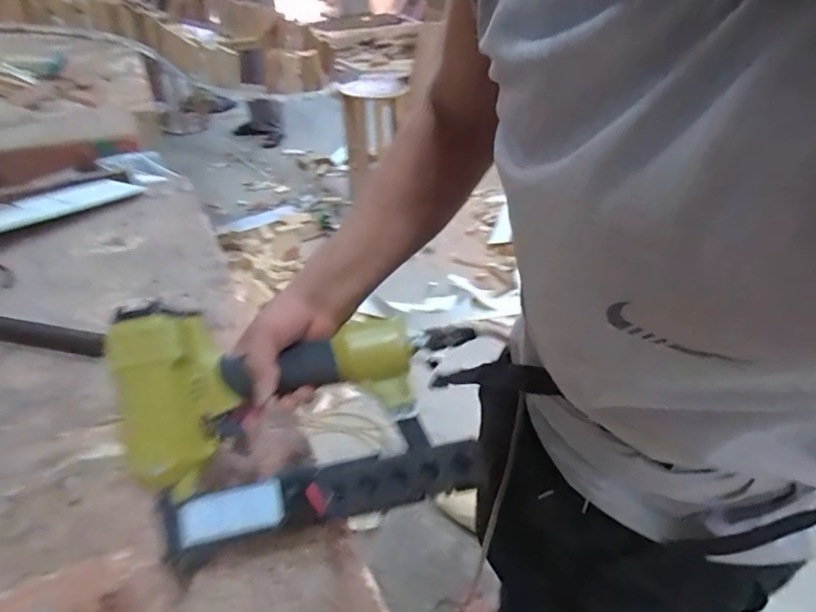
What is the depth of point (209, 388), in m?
0.407
